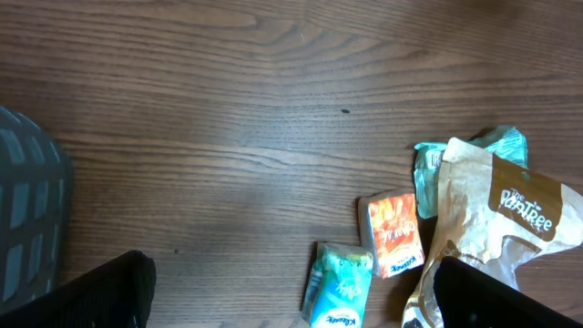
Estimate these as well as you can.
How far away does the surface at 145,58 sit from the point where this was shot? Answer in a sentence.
The surface at 145,58 sits 9.9 inches from the camera.
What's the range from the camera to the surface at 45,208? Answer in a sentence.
The distance between the camera and the surface at 45,208 comes out to 7.0 inches.
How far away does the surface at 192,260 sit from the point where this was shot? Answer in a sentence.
The camera is separated from the surface at 192,260 by 10.3 inches.
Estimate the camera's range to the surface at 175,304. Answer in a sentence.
Looking through the camera, the surface at 175,304 is about 10.2 inches away.
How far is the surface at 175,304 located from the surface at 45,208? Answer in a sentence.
The estimated distance from the surface at 45,208 to the surface at 175,304 is 5.3 inches.
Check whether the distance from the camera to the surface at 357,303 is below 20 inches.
Yes.
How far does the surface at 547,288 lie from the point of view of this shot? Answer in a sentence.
In this image, the depth of the surface at 547,288 is roughly 14.1 inches.
